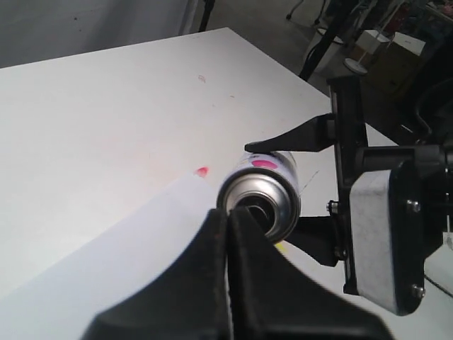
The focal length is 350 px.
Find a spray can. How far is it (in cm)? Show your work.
Position in the image: (262, 184)
Edges: (235, 168), (299, 209)
Size in pixels = √((299 − 235)² + (209 − 168)²) = 76 px
Actual size ≈ 5.6 cm
Distance = focal length × actual size / size in pixels = 350 × 5.6 / 76 = 25.8 cm
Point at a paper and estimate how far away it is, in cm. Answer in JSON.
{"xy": [55, 306], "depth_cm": 30.5}
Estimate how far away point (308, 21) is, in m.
3.688
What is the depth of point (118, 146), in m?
0.481
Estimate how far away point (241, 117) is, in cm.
66.2
